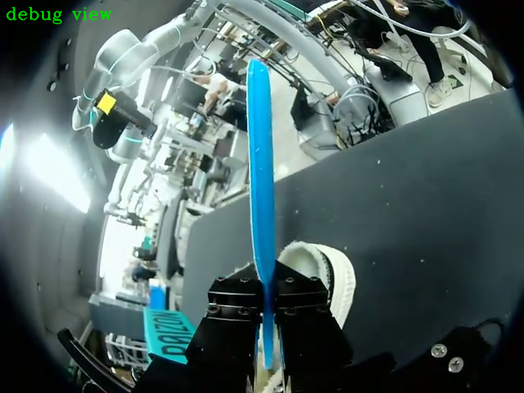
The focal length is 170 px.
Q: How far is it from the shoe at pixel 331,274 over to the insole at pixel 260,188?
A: About 98 mm
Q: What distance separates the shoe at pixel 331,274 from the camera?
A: About 125 mm
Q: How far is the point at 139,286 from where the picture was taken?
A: About 3533 mm
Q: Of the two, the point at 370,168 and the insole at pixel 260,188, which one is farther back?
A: The point at 370,168
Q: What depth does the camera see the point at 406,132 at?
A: About 133 mm
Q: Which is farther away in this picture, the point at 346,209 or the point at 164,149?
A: The point at 164,149
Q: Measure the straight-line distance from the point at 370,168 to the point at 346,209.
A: About 55 mm
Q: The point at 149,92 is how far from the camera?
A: About 3287 mm
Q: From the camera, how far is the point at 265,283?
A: About 86 mm
